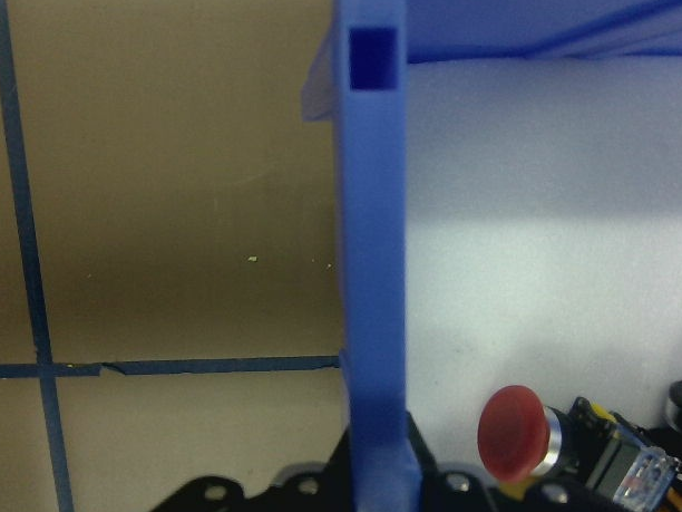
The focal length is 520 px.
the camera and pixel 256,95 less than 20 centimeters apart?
Nope
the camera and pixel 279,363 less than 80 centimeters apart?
Yep
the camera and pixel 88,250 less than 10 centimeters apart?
Nope
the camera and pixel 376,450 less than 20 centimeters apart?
Yep
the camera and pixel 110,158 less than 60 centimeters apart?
Yep
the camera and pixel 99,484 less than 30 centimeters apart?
Nope
